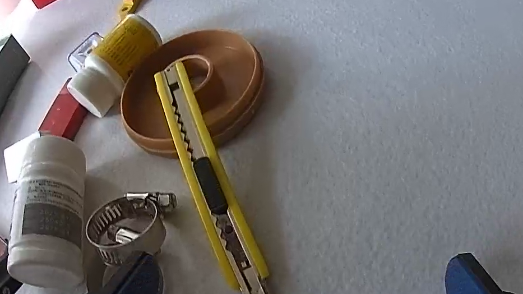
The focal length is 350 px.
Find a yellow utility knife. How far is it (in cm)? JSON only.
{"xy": [239, 256], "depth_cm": 12.8}
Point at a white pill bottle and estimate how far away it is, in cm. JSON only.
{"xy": [49, 202], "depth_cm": 12.4}
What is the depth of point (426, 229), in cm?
13.1
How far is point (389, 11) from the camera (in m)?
0.208
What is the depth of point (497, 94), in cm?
16.2
